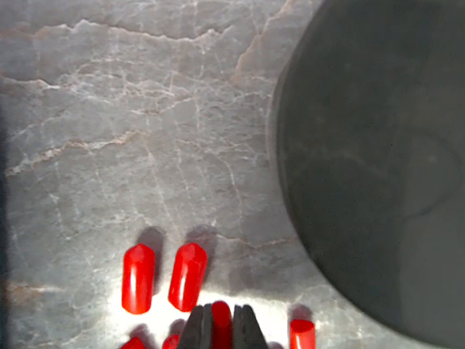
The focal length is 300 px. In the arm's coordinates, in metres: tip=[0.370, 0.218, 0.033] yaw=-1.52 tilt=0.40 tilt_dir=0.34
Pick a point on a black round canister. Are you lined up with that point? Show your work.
Black round canister: pixel (458, 128)
Going straight down, the gripper lands at: (222, 316)
Error right in the picture ≈ 0.041 m
Error up in the picture ≈ 0.059 m
Picture right, in the arm's axes = (cos(yaw), sin(yaw)) = (cos(-1.52), sin(-1.52)) = (0.051, -0.999)
Picture up, in the arm's axes = (-sin(yaw), cos(yaw)) = (0.999, 0.051)
Move = error right × picture right + error up × picture up = 0.041 × (0.051, -0.999) + 0.059 × (0.999, 0.051) = (0.061, -0.038) m
Goal = tip + move = (0.370, 0.218) + (0.061, -0.038) = (0.431, 0.180) m
Distance to move = √(0.061² + (-0.038)²) = 0.072 m
Lined up (within 0.02 m)? 0.072 ≥ 0.02, so no
